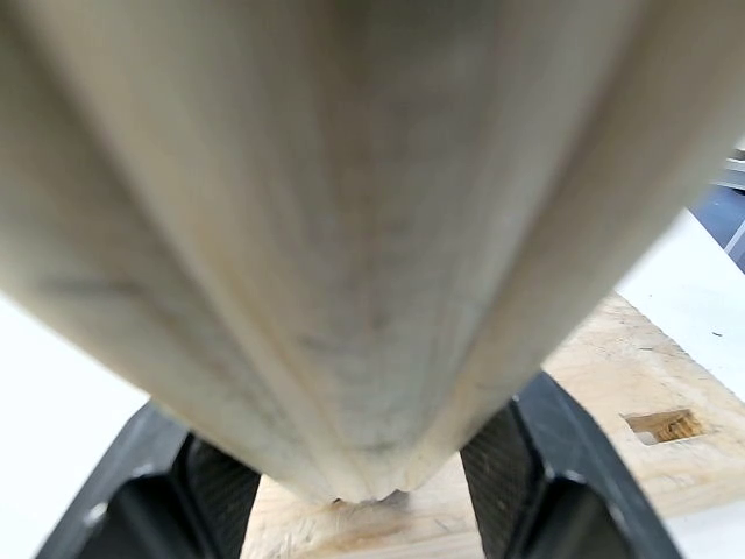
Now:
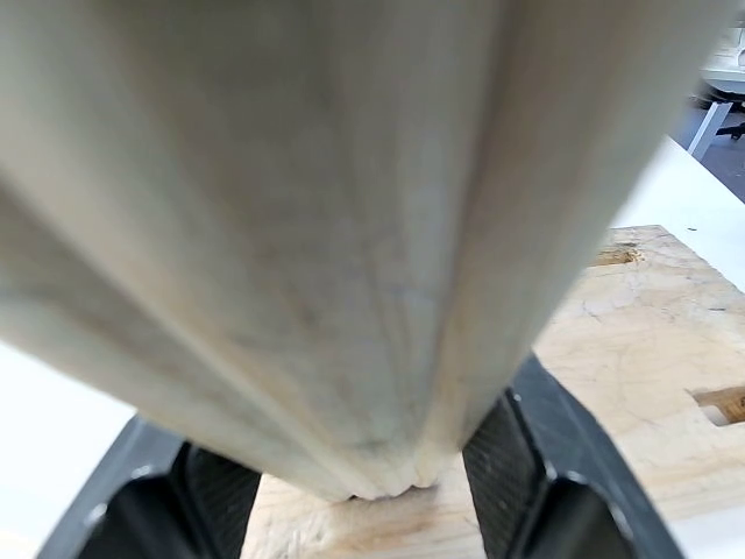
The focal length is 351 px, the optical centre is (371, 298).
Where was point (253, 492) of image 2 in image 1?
on the gripper
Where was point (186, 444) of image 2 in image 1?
on the gripper
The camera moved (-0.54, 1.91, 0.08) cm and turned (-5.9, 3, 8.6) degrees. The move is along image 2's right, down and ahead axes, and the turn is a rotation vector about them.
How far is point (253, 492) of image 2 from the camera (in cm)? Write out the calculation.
In image 1: it moves with the camera, so can't triangulate
Depth by eye ≈ 7.3 cm
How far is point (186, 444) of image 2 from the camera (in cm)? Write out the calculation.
In image 1: it moves with the camera, so can't triangulate
Depth by eye ≈ 5.8 cm
